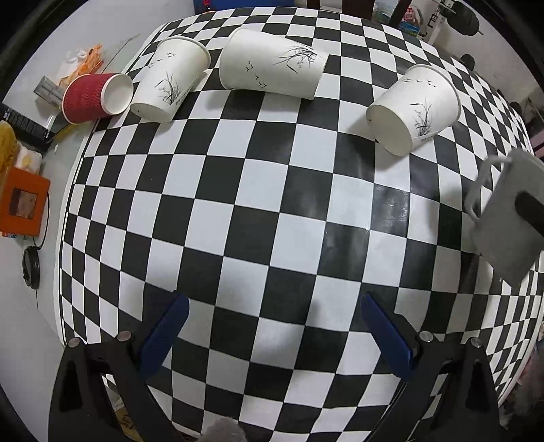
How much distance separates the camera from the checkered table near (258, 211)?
Roughly 21.3 cm.
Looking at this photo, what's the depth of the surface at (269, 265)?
Roughly 20.7 cm.
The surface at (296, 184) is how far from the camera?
It's about 21.3 cm away.
